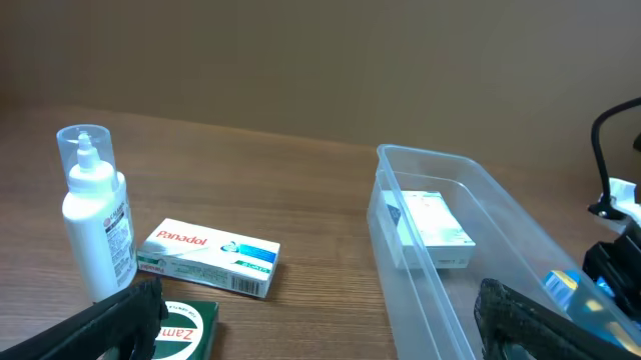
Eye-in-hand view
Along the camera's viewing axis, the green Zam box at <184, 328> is 9 inches out.
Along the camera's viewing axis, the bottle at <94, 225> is 9 inches out.
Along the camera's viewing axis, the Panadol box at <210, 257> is 11 inches out.
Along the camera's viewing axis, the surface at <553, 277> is 11 inches out.
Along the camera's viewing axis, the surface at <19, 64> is 20 inches out.
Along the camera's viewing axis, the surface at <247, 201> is 16 inches out.
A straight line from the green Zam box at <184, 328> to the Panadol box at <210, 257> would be 3 inches long.
